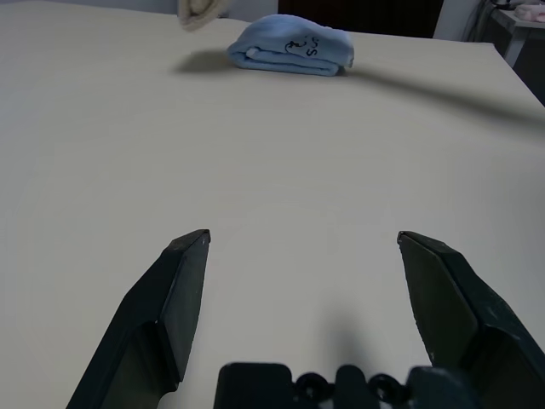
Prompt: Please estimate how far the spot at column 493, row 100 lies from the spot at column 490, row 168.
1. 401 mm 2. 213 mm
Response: 2

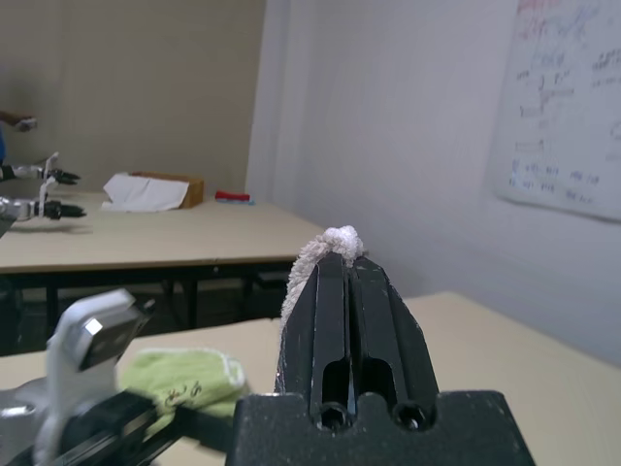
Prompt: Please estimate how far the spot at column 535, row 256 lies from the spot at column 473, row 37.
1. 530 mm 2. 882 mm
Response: 2

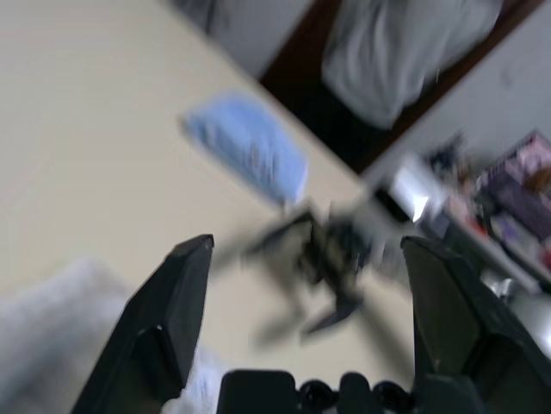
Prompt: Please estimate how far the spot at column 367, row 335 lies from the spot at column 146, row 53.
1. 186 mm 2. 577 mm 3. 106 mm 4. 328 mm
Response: 2

